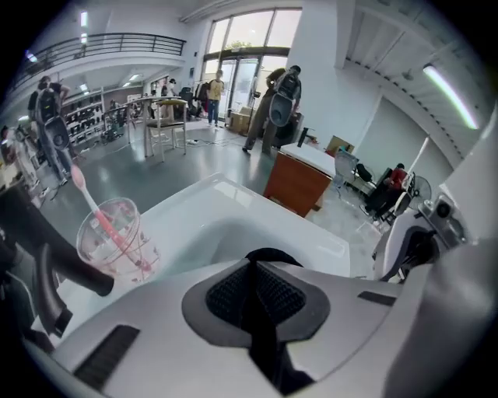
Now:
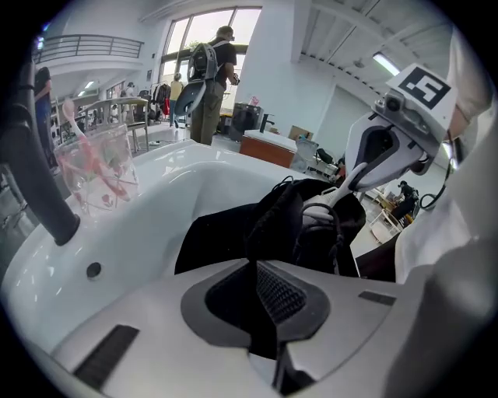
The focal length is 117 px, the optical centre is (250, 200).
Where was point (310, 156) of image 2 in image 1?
[347, 171]
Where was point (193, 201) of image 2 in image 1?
[213, 249]
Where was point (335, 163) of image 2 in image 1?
[374, 182]
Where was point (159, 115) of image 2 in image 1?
[200, 112]
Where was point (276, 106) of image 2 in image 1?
[318, 117]
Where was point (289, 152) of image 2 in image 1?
[325, 177]
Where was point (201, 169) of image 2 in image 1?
[223, 224]
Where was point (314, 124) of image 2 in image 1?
[356, 137]
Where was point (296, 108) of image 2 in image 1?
[339, 117]
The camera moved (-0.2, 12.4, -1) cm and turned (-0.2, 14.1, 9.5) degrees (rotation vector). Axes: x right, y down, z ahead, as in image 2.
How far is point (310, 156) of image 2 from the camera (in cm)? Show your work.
Match in image 1: (347, 171)
Lens distortion: too large to triangulate
Depth by eye ~ 255.2 cm
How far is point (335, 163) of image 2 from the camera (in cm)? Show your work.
Match in image 1: (374, 182)
Lens distortion: too large to triangulate
Depth by eye ~ 278.0 cm
